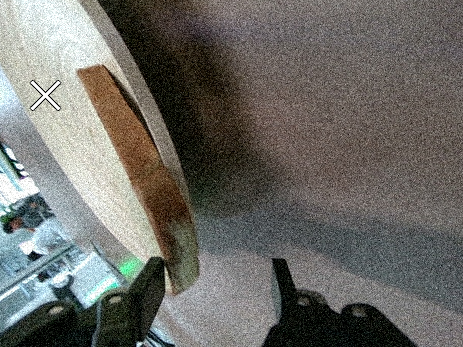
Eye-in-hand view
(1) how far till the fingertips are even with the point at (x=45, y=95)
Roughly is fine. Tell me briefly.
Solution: 17 cm.
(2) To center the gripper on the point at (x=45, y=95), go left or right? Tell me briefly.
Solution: Going by the photo, left.
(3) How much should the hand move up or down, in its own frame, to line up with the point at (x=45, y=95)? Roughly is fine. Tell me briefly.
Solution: A correction of 12 cm up.
